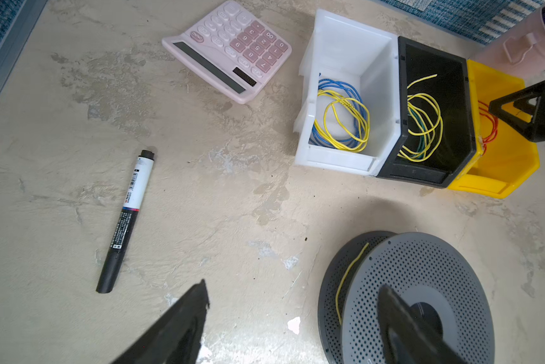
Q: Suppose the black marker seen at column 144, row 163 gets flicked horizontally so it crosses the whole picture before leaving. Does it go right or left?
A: right
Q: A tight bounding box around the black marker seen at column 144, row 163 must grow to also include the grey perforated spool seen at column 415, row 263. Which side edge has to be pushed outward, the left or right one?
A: right
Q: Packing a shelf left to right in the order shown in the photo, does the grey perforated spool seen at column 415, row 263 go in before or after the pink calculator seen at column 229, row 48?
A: after
